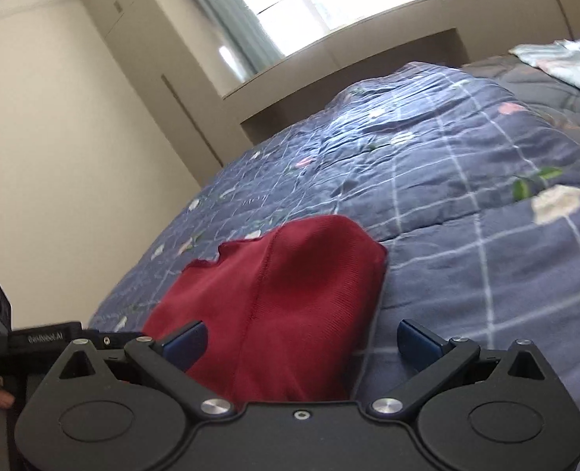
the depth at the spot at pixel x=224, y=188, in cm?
approx. 84.8 cm
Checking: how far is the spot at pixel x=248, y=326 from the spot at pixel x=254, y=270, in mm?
approx. 39 mm
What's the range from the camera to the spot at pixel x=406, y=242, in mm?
approx. 217 mm
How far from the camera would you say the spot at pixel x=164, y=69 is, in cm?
approx. 161.9 cm
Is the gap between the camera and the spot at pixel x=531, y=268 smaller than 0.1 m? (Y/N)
N
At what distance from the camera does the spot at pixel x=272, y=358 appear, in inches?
approx. 5.1 in
